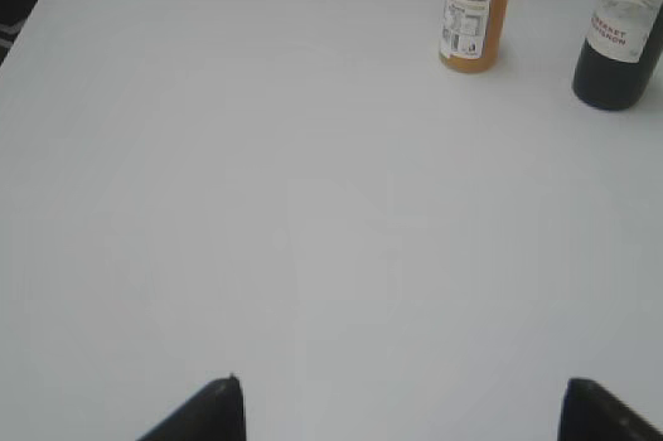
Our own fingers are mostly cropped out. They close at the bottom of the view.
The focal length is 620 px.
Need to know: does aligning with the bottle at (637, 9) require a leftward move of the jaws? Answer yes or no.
No
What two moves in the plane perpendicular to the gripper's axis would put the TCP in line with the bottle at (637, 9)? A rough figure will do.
0.17 metres right, 0.09 metres up
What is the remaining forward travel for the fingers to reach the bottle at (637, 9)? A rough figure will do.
0.38 metres
